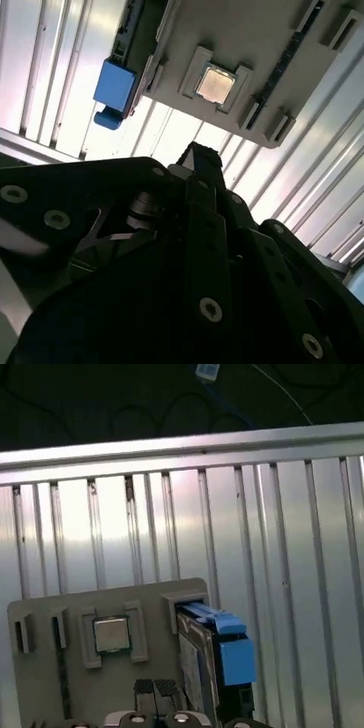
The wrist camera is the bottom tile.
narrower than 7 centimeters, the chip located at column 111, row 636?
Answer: Yes.
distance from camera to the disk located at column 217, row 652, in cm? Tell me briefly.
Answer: 21.5 centimeters.
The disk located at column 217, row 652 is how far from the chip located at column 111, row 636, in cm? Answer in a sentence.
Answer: It's about 15.2 centimeters.
